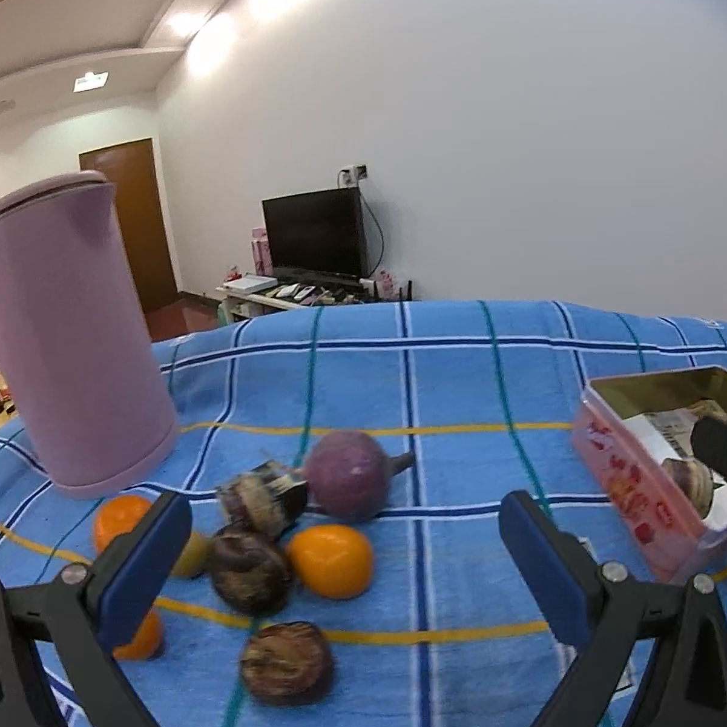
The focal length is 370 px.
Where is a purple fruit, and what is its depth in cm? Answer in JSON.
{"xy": [349, 470], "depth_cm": 18.2}
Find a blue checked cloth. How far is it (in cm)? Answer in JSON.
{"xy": [450, 661], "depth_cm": 12.1}
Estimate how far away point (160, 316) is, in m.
3.656
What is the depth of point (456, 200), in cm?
131.3
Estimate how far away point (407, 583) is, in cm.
16.2
